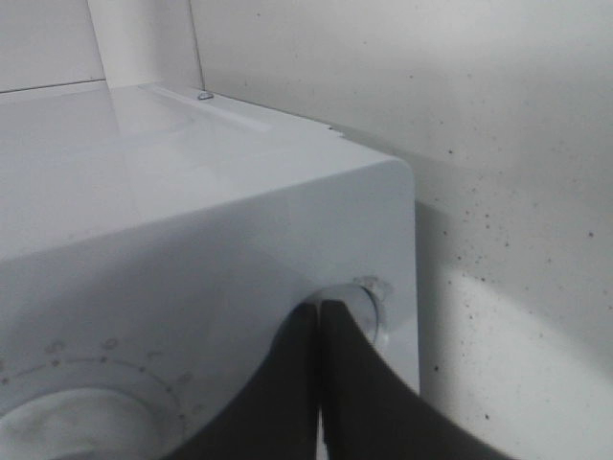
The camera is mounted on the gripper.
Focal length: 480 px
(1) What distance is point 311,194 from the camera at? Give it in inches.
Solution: 4.3 in
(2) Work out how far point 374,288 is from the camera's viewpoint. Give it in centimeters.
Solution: 12.0 cm
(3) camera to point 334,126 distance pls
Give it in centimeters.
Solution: 18.8 cm
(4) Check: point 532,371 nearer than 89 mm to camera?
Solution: no
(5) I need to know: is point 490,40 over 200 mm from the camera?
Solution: no
